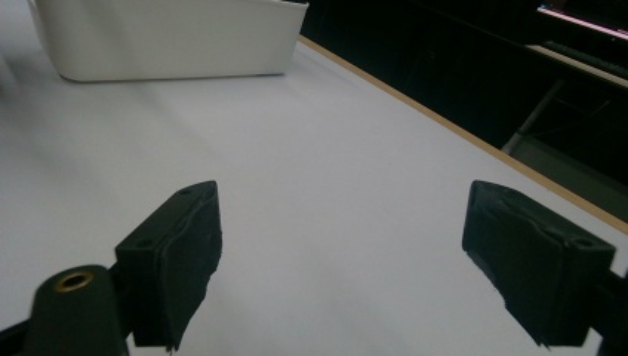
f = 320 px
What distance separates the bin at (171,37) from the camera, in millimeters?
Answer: about 318 millimeters
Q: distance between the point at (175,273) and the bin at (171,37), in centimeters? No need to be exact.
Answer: about 32 centimeters
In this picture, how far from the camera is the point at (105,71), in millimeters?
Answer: about 300 millimeters
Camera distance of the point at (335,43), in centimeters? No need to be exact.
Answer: about 159 centimeters
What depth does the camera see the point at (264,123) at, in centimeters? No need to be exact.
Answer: about 33 centimeters
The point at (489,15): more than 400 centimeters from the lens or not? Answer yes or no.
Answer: no
